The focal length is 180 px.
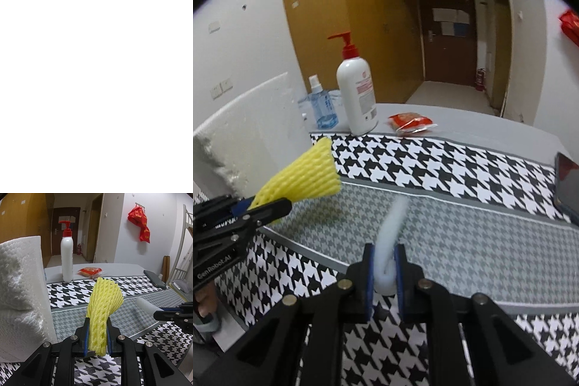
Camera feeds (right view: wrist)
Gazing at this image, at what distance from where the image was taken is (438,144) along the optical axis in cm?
28.1

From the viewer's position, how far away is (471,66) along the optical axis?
2.544 m

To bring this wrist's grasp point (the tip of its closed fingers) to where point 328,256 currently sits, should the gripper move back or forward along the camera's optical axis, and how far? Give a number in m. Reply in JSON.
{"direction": "forward", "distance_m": 0.049}

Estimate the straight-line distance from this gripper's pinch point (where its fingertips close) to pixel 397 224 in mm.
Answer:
30

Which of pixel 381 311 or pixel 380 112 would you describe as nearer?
pixel 381 311

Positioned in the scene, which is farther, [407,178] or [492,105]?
[492,105]

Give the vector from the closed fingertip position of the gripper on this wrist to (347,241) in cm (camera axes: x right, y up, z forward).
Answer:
(-4.0, -0.9, 5.9)

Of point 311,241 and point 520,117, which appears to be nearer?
point 311,241

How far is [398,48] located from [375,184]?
231.3 cm

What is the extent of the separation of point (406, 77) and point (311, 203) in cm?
253.8

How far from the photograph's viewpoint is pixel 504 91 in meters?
1.808

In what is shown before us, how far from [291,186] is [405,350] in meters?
0.175

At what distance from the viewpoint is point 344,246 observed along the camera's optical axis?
0.182 m

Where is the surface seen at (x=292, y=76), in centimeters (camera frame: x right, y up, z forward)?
(-80.2, 102.1, 118.5)

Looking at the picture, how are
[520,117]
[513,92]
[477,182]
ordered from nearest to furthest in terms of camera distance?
[477,182]
[520,117]
[513,92]

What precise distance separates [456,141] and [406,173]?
0.120 m

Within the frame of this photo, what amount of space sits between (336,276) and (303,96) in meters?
1.726

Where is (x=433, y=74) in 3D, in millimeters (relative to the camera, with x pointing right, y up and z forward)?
(941, 2379, 2975)

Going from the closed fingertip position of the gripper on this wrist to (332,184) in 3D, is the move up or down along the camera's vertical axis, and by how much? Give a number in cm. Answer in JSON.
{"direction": "up", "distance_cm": 5.1}

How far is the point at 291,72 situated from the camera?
3.813 feet

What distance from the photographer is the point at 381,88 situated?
61.93 inches

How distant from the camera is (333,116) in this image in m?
0.373

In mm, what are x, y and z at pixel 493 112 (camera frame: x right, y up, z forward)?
(1490, 1134, 2030)

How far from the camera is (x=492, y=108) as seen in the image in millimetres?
2116

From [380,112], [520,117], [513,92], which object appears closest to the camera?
[380,112]

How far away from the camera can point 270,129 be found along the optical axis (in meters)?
0.199

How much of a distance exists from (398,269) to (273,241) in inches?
7.26
